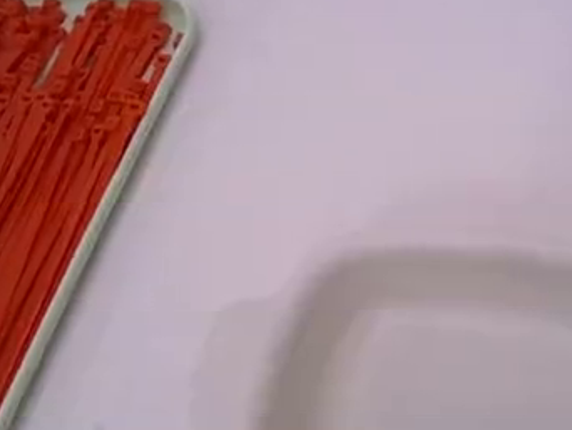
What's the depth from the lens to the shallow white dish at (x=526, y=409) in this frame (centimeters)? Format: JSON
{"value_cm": 24.8}
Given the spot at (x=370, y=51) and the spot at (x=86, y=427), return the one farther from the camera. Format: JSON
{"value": "spot at (x=370, y=51)"}
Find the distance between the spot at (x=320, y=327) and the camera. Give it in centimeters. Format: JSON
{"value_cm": 29.2}
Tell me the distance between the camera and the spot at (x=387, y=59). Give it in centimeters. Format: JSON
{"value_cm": 35.9}
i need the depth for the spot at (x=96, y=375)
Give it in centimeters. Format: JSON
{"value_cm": 31.3}
